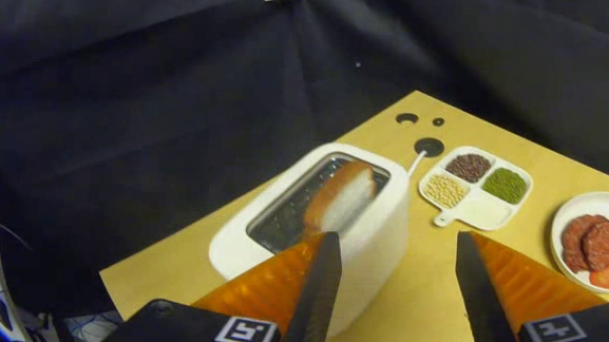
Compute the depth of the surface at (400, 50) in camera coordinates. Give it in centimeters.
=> 73.6 cm
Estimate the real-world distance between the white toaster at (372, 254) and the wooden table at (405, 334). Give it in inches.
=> 5.7 in
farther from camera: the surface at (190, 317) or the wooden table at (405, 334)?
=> The wooden table at (405, 334)
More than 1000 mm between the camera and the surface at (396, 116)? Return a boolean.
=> False
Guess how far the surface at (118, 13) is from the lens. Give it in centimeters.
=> 56.2 cm
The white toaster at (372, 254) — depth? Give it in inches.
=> 12.8 in
